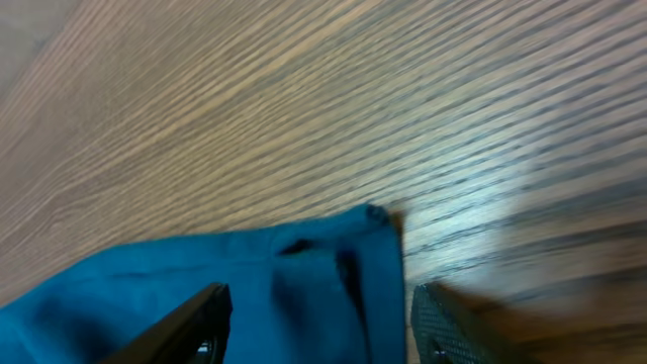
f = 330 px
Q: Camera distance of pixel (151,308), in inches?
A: 6 inches
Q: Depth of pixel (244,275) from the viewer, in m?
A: 0.12 metres
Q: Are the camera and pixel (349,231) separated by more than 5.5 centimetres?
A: Yes
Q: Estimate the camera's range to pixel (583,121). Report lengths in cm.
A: 9 centimetres
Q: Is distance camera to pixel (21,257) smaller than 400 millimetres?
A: Yes
